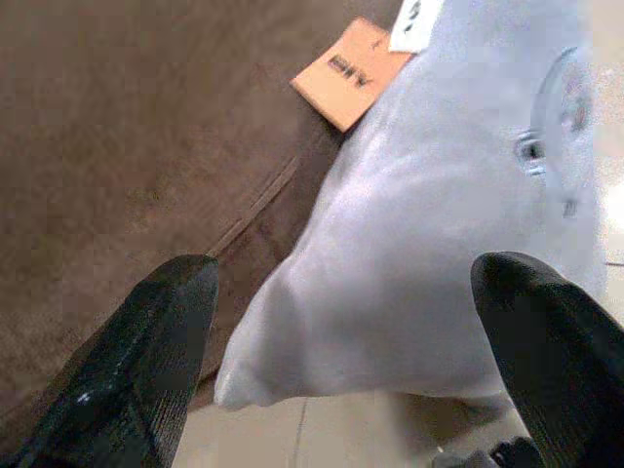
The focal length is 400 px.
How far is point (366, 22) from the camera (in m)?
0.196
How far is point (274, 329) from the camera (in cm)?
16.6
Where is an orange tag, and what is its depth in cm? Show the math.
Location: (343, 83)
Edge pixels: (316, 108), (389, 35)
Span in the image = √((389 − 316)² + (108 − 35)²) = 103 px
Real span ≈ 4.8 cm
Distance = focal length × real span ÷ span in the image = 400 × 4.8 ÷ 103 = 18.6 cm
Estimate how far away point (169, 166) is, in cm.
19.6
